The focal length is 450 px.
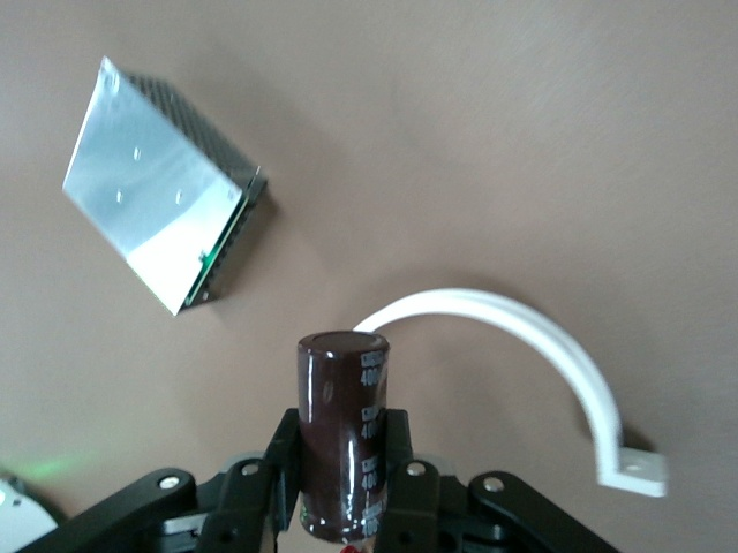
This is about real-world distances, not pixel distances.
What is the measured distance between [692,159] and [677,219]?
0.085 ft

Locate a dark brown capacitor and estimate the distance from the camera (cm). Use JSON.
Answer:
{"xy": [344, 432], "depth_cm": 13.7}

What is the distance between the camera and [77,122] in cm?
34.3

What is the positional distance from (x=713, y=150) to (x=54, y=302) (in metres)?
0.489

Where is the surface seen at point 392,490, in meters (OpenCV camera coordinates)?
(0.005, 0.051, 0.109)

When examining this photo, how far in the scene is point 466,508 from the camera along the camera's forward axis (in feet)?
0.358

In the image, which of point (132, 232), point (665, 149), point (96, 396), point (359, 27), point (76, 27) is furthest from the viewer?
point (96, 396)

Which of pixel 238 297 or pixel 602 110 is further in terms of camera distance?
pixel 238 297

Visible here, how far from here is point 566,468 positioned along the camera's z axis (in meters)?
0.240

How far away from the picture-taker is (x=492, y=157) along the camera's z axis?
0.735 feet

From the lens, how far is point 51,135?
0.358 meters

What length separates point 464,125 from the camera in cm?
22.7

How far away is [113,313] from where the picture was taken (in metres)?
0.371

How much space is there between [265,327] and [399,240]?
117mm

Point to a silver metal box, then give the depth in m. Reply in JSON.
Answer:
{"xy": [162, 227], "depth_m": 0.275}

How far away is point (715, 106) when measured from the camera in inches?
7.25

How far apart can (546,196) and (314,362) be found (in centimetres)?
14.6

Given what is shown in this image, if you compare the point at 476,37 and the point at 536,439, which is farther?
the point at 536,439

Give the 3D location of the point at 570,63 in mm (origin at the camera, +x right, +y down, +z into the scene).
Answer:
(90, -99, 202)
